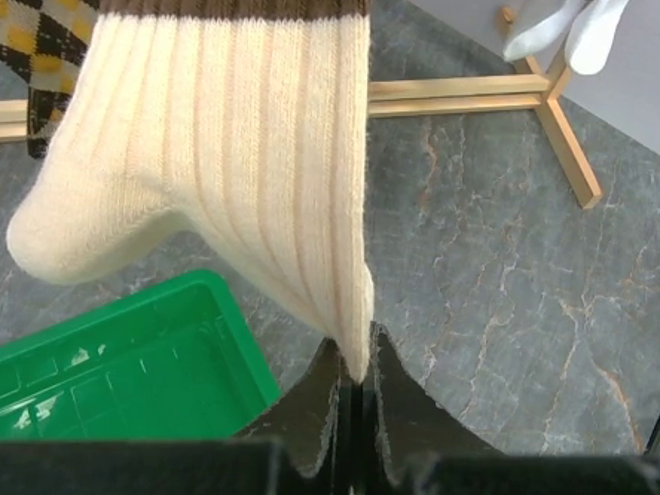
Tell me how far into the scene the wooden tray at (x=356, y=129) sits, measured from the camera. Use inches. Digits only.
Wooden tray not visible
Find the depth of the spot at pixel (x=110, y=180). Use inches. Digits only.
4.2
What's the distance to the spot at pixel (x=321, y=88) from the camera position? Use inches. Digits only.
3.5
